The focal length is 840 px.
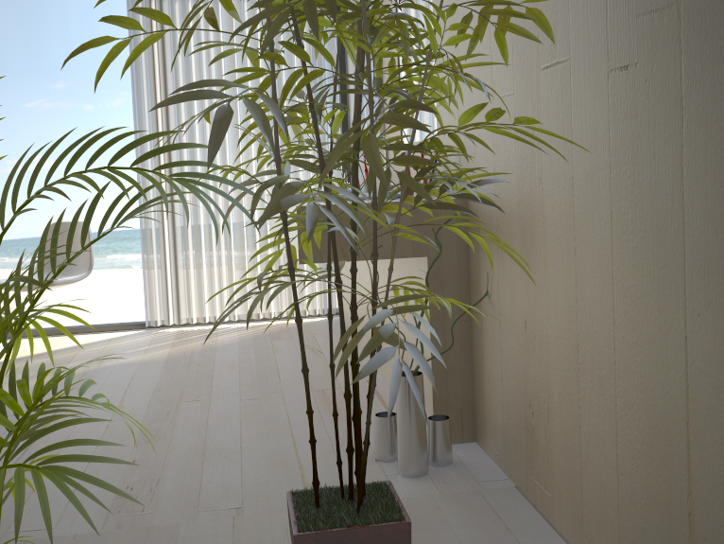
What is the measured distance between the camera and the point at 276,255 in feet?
5.37

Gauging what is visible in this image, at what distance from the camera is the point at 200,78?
482 cm

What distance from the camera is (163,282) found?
495 cm

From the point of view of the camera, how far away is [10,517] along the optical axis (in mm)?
2265

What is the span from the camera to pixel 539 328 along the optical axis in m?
2.03

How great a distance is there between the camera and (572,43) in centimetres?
172

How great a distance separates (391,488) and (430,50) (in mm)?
817

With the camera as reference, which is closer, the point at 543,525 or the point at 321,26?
the point at 321,26

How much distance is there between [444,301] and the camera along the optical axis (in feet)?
5.17

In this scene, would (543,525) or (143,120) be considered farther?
(143,120)

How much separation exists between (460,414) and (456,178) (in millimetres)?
1430

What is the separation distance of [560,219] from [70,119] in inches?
554

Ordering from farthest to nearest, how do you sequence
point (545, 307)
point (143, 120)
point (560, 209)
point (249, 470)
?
1. point (143, 120)
2. point (249, 470)
3. point (545, 307)
4. point (560, 209)

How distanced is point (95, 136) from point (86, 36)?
14.3m

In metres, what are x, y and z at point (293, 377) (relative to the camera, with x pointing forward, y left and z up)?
(3.65, 0.29, -0.46)

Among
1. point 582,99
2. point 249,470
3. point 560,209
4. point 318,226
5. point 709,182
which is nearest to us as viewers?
point 709,182

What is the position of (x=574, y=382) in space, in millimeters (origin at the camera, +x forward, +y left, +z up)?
(1837, -466, -242)

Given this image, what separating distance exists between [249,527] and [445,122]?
1434mm

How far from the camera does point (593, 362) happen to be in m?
1.73

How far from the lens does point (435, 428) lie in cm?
246

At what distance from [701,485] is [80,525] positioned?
154cm

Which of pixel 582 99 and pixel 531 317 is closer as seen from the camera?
pixel 582 99

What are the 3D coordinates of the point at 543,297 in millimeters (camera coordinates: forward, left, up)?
(1992, -432, -61)
